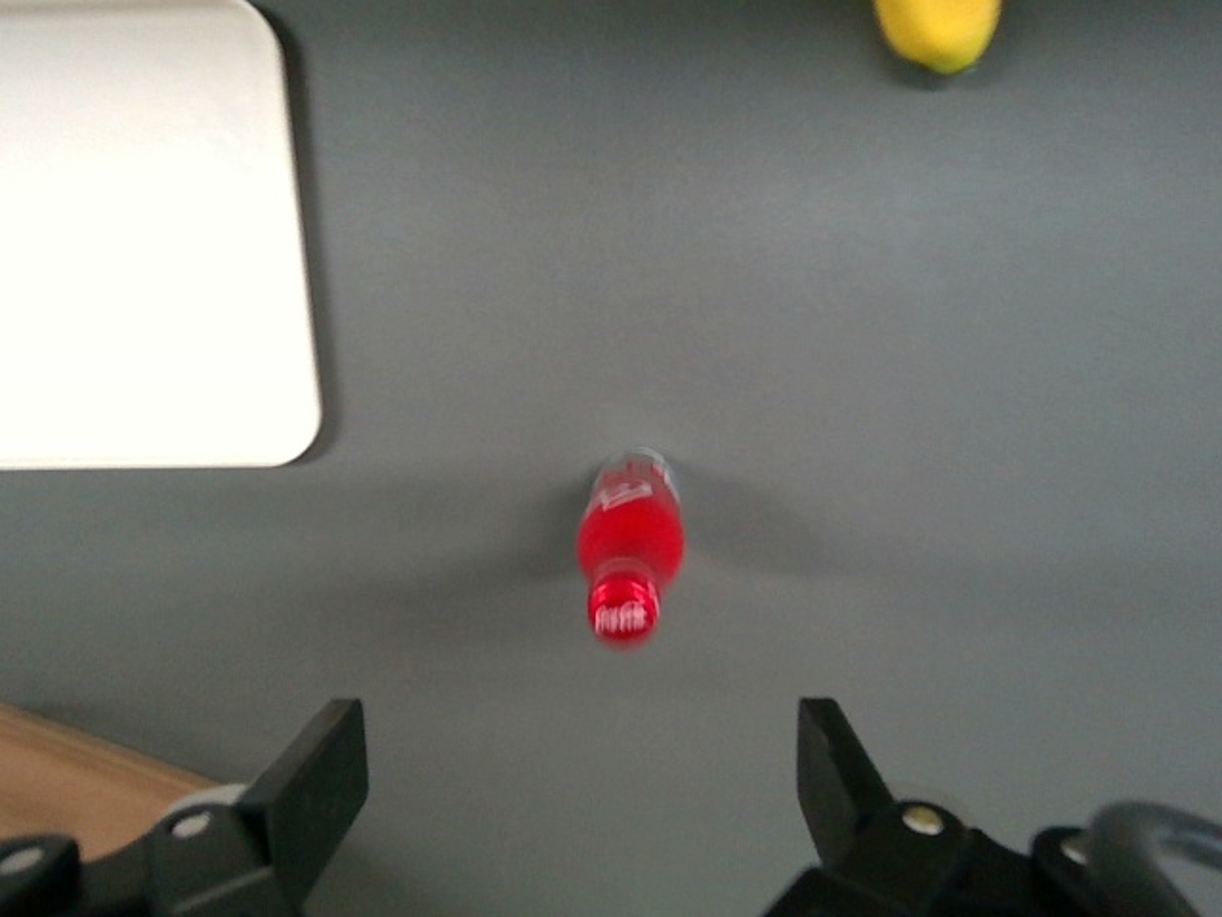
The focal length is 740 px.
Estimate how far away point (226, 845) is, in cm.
9.2
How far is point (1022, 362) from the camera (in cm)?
42.6
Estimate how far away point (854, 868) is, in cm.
8.5
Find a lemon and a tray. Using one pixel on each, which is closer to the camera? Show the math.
Lemon: at (938, 29), depth ≈ 35.0 cm
Tray: at (153, 249), depth ≈ 43.5 cm
Compare the depths: 35.0 < 43.5
Closer: lemon
